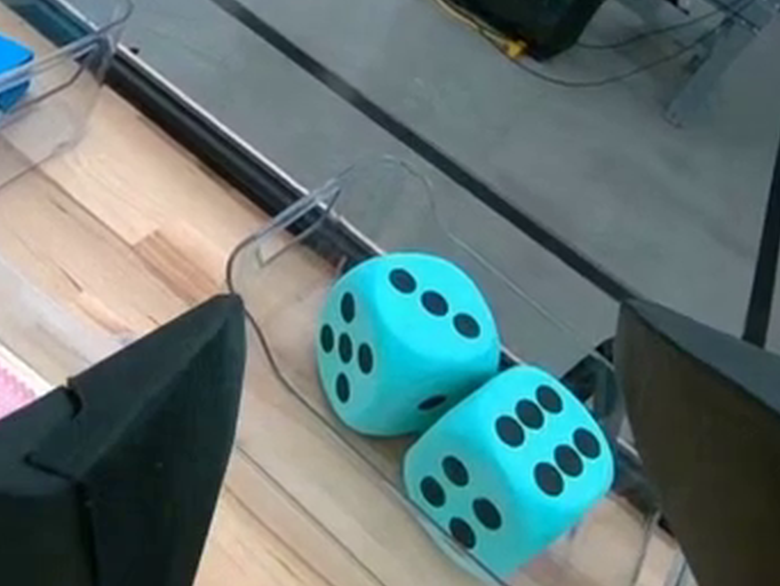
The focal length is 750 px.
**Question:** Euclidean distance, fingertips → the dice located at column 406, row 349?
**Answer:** 0.289 m.

